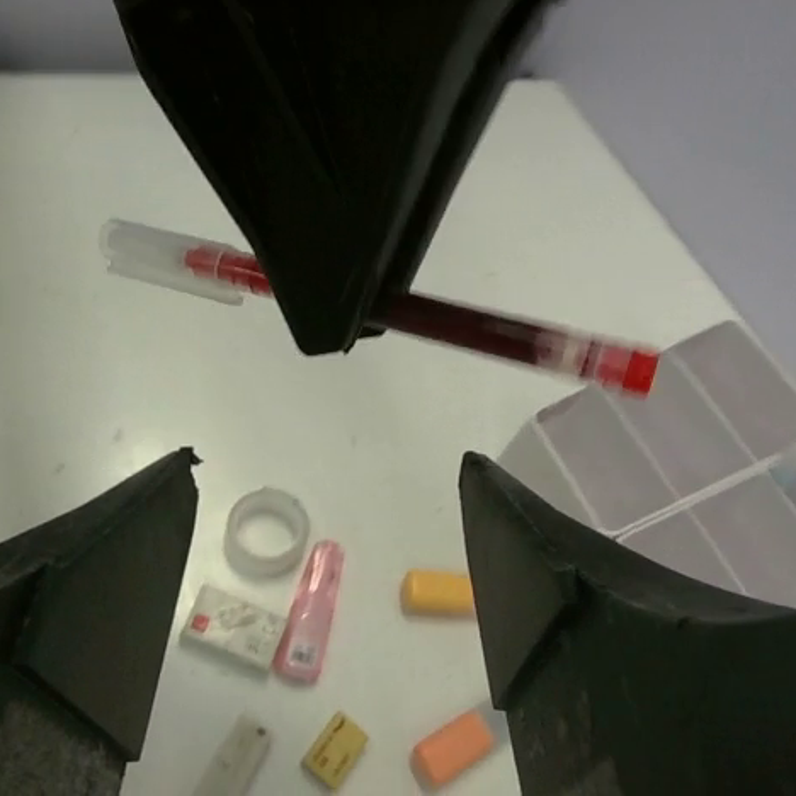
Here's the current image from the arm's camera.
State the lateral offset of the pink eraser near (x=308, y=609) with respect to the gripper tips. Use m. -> left by 0.02 m
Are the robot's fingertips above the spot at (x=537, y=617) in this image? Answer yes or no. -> yes
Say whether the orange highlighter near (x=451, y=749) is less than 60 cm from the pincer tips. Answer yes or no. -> yes
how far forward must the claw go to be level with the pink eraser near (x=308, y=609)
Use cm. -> around 7 cm
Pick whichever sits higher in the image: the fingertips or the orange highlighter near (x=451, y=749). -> the fingertips
